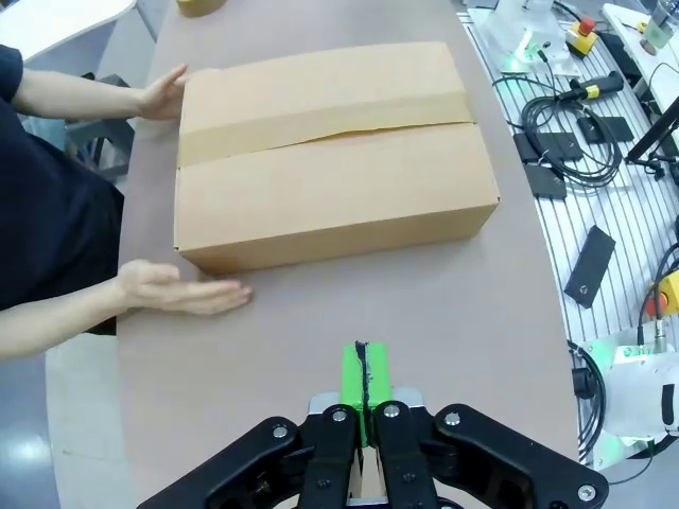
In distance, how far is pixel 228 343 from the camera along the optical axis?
45.2 cm

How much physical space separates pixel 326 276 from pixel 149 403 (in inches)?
11.29

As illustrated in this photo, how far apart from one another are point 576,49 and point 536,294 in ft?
2.378

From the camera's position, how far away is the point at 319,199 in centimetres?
39.0

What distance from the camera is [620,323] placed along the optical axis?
22.01 inches

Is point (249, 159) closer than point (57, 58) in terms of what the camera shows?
Yes

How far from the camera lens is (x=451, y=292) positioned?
45.7 cm

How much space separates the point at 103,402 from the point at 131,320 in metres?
1.158

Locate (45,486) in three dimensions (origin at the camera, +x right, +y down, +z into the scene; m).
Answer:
(-1.350, 1.046, 1.156)

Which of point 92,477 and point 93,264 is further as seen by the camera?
point 92,477

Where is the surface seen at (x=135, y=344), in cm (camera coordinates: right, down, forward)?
(-27.1, 11.3, 45.6)

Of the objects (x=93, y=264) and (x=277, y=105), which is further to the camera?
(x=93, y=264)

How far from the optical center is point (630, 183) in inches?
25.20

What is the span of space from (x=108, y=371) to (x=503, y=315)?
1.473 m

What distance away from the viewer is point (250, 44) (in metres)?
0.604

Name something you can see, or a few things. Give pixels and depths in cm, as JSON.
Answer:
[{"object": "carton", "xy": [324, 154], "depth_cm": 40.5}]

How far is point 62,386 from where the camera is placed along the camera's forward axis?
1.299 metres

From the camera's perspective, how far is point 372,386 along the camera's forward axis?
128mm
